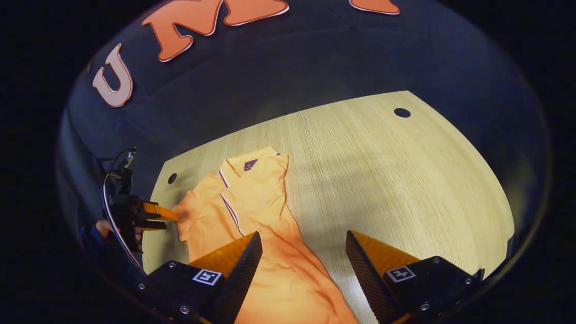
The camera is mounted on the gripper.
**Which has the larger distance to the camera, the collar at (250, 164) or the shirt at (277, 266)?**
the collar

**Estimate depth: the point at (237, 232).**
around 12 in

**Give me the range from the camera to the point at (391, 184).**
around 11 in

**I'd like to know the distance between the collar at (250, 164) and the shirt at (277, 266).**
around 11 in

**So how far away from us is the point at (231, 140) in this picture?**
around 21 in

**What distance is the point at (344, 276) from the camera at?**
around 7 in

**From where the camera is, is the point at (438, 145) the more distant one compared to the point at (285, 105)? (Y/N)**
N

**What depth would a depth sensor at the camera report for the point at (230, 237)?**
around 11 in

